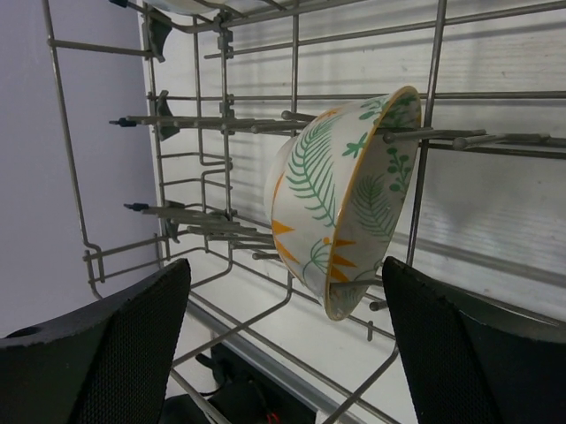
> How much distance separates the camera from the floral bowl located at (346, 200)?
Approx. 12.3 cm
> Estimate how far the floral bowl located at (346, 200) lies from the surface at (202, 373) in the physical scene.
Approx. 52.8 cm
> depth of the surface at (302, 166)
Approx. 13.9 cm
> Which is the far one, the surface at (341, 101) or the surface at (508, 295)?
The surface at (341, 101)
